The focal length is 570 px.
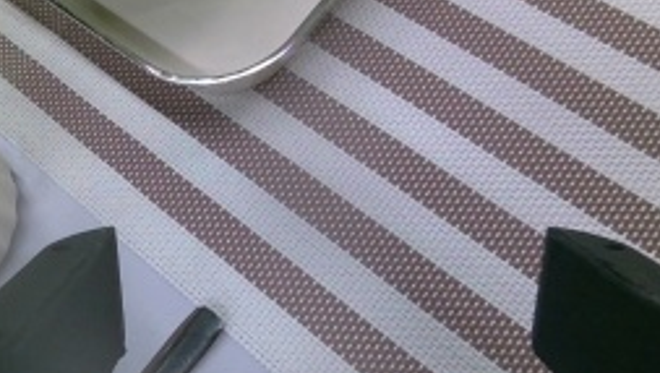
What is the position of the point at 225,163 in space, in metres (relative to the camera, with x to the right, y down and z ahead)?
(-0.031, -0.007, 0.166)

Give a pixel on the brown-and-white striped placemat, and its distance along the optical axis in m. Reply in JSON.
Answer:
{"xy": [533, 147], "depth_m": 0.159}

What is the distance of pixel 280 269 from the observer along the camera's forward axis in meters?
0.15

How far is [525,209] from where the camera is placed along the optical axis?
0.15m

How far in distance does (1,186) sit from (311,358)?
10.2cm

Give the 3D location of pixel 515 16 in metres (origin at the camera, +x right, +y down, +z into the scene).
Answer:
(0.053, -0.049, 0.173)

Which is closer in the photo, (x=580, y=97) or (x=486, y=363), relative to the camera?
(x=486, y=363)

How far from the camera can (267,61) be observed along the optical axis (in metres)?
0.15

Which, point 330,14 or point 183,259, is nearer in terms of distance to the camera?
point 183,259

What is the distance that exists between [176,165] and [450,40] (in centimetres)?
8.9

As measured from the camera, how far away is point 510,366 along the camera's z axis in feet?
0.46

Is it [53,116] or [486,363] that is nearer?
[486,363]

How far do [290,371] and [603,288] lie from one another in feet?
0.28

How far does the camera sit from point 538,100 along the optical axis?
16.4 centimetres

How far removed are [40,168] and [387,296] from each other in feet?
0.37

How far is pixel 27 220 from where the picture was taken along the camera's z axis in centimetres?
16.5

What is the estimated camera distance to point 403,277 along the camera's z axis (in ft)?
0.49

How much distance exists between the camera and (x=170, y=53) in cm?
17.5
